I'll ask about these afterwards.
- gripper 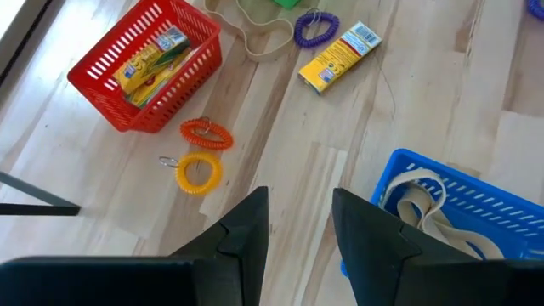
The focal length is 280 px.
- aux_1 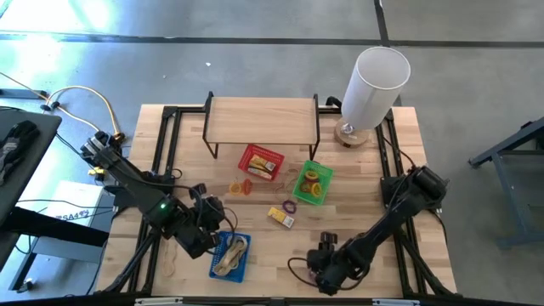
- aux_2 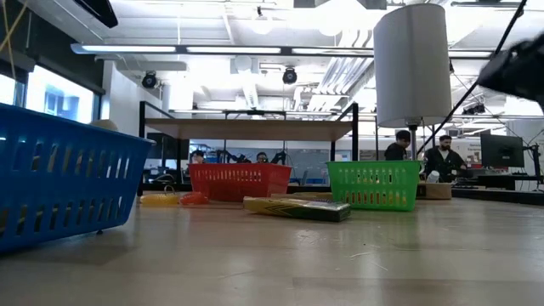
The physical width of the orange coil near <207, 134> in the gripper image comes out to 3.1 cm.
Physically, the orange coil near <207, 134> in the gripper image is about 6.5 cm in length.
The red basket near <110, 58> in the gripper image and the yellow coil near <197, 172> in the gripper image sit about 17.8 cm from each other.
